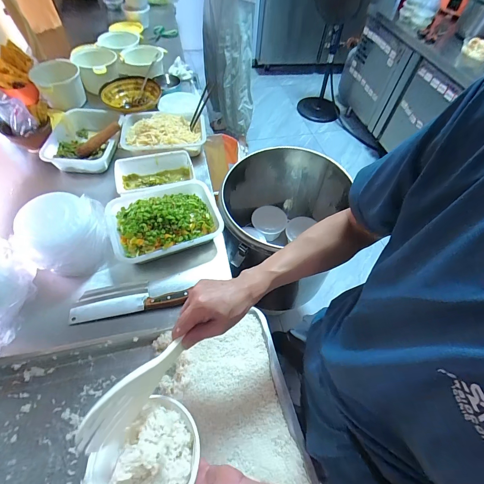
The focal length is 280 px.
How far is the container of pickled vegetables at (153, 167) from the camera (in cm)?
86.1
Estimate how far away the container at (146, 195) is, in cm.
74.2
